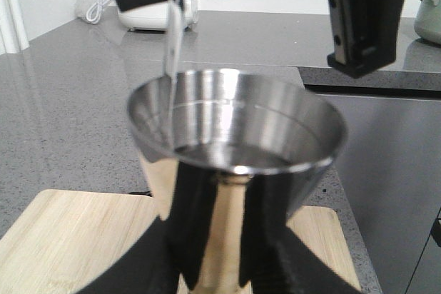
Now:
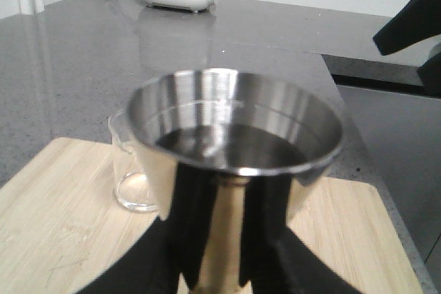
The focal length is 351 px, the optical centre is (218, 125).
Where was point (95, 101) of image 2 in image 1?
[79, 143]
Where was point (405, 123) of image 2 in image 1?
[385, 124]
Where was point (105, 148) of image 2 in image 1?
[87, 196]
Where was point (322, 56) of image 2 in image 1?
[298, 68]
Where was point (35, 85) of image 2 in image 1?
[22, 132]
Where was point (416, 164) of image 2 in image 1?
[400, 161]
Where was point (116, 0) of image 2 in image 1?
[99, 26]
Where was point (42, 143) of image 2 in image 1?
[30, 194]
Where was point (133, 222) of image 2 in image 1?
hidden
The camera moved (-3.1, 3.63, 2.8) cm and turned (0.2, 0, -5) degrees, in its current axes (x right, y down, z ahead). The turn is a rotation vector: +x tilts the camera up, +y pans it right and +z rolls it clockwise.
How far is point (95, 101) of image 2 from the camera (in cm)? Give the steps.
In image 1: (79, 143)
Lens distortion: small
Corrected for the turn = (79, 143) rotated by (-0.2, 0, 5) degrees = (78, 132)
Shift in y = 132 - 101 = 31 px
Pixels from centre = 132 - 125 = 7 px
Depth = (focal length * move down - pixels from centre * move ahead) / shift = (351 * 3.63 - 7 * 2.8) / 31 = (1274.13 - 19.6) / 31 = 1254.53 / 31 = 40.5 cm
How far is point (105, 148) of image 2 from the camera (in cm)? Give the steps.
In image 1: (87, 196)
Lens distortion: small
Corrected for the turn = (87, 196) rotated by (-0.2, 0, 5) degrees = (81, 186)
Shift in y = 186 - 148 = 38 px
Pixels from centre = 186 - 125 = 61 px
Depth = (focal length * move down - pixels from centre * move ahead) / shift = (351 * 3.63 - 61 * 2.8) / 38 = (1274.13 - 170.8) / 38 = 1103.33 / 38 = 29.0 cm
